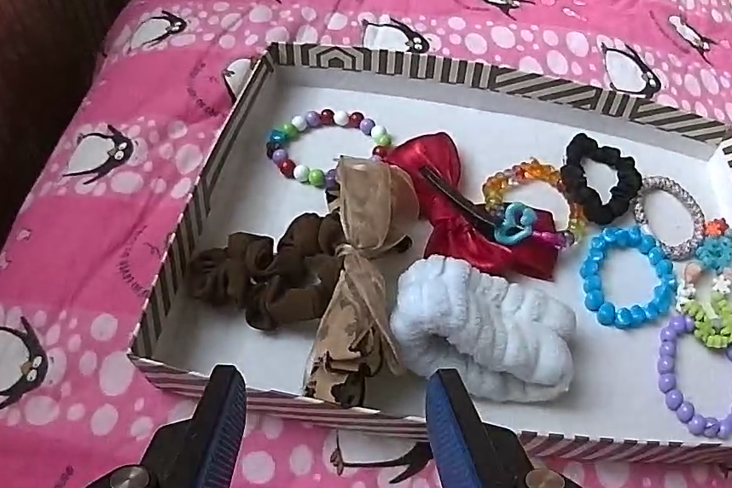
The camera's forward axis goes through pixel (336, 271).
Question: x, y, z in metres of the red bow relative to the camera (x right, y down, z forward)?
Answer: (0.061, -0.011, 0.256)

